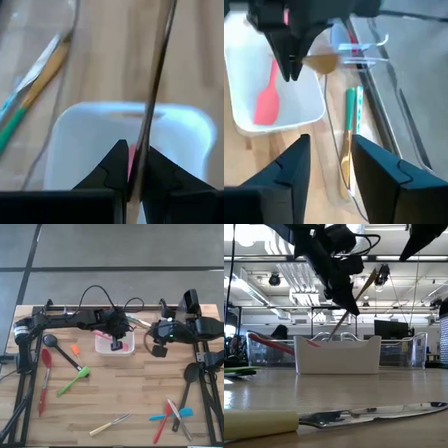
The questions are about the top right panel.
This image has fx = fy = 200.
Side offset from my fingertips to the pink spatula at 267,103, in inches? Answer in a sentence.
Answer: Laterally, the pink spatula at 267,103 lies away from the gripper tips by 3.8 inches to the left.
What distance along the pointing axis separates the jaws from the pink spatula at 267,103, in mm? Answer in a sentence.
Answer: Counting only the direction the gripper points, the pink spatula at 267,103 is ahead of the jaw tips by 238 millimeters.
